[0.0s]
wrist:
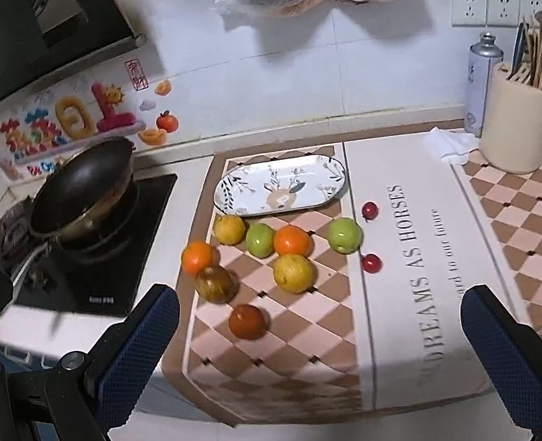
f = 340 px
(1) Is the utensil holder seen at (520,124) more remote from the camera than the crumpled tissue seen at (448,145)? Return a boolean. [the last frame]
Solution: false
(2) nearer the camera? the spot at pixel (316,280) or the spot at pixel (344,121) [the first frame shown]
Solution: the spot at pixel (316,280)
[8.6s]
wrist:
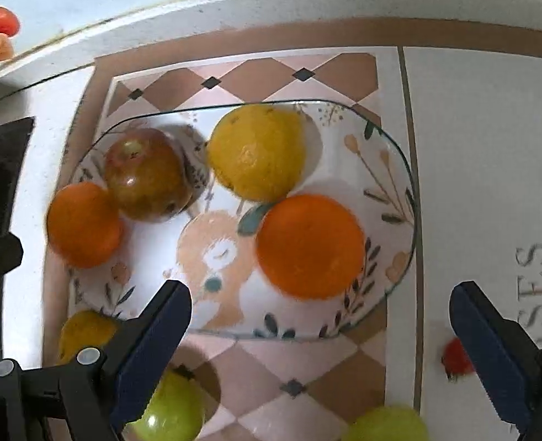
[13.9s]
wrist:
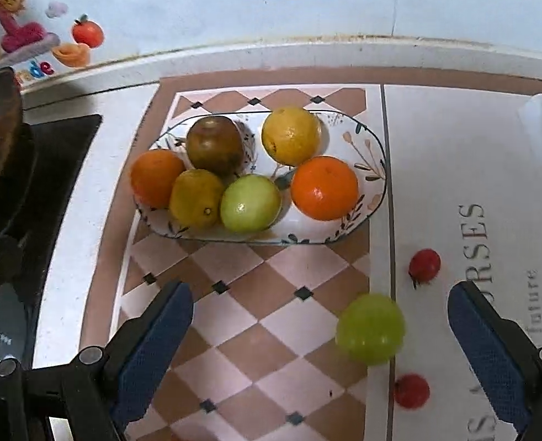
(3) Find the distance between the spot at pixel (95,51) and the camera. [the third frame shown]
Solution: 44.7 centimetres
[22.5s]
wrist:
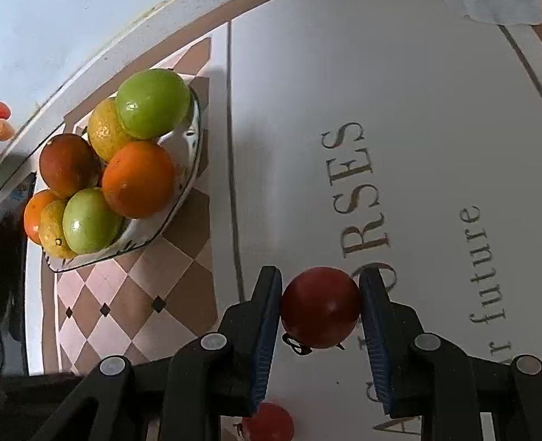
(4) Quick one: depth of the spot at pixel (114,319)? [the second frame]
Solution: 22.5 centimetres
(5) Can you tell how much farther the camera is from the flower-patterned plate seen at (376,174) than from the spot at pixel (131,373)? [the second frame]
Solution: 13.6 centimetres
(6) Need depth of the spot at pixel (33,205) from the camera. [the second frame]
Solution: 30.8 centimetres
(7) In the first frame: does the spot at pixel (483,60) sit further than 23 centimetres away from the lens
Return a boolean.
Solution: true
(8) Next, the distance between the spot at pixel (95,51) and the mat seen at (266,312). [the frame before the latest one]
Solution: 46.4 centimetres
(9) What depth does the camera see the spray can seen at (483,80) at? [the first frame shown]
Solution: 57.5 centimetres
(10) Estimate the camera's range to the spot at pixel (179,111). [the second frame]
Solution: 24.8 centimetres
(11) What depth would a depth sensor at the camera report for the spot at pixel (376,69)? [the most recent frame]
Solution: 21.2 centimetres
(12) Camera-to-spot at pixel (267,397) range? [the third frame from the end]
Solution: 21.5 centimetres
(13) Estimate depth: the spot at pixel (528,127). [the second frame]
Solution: 20.7 centimetres
